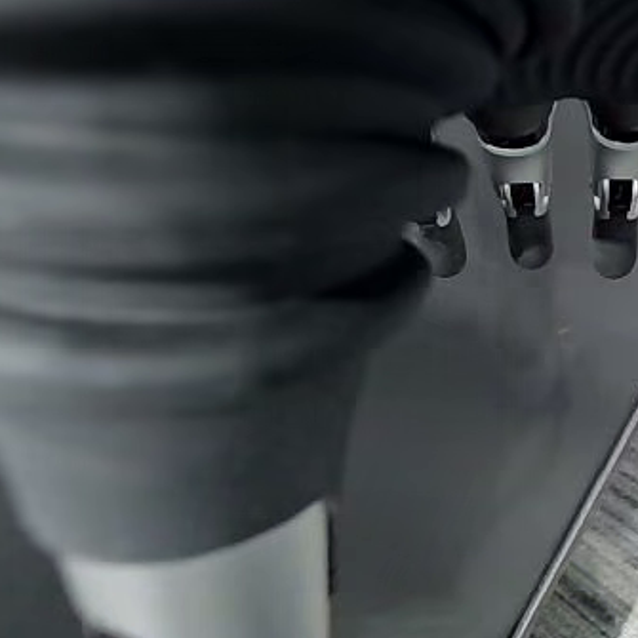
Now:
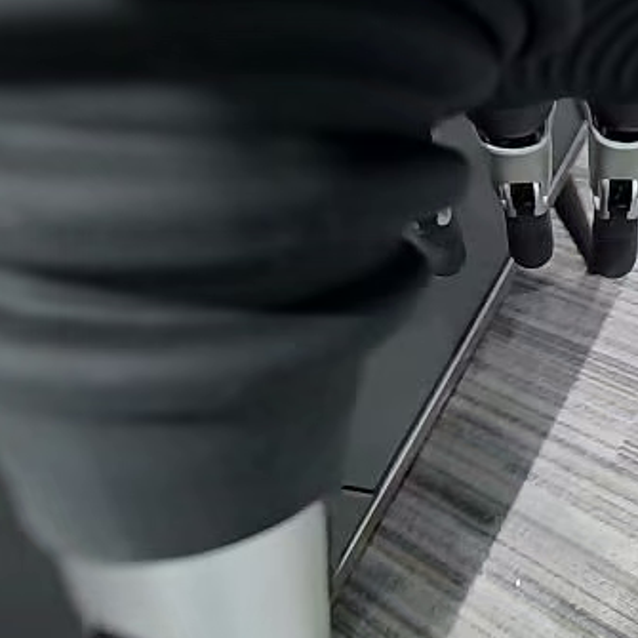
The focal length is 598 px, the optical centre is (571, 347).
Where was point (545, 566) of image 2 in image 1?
out of view
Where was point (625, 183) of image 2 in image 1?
on the gripper
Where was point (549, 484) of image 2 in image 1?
out of view
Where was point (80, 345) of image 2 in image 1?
on the gripper
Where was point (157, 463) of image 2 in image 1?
on the gripper
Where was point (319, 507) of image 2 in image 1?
on the gripper
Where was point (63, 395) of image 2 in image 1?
on the gripper
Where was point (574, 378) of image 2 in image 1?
out of view
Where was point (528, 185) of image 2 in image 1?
on the gripper
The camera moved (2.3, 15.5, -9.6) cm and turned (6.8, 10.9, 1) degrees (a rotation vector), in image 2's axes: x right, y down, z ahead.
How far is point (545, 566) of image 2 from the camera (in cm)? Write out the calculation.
Same point in image 1: out of view, so can't triangulate
Estimated depth: about 63.2 cm
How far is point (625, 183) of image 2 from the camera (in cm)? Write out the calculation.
Same point in image 1: it moves with the camera, so can't triangulate
Estimated depth: about 16.0 cm
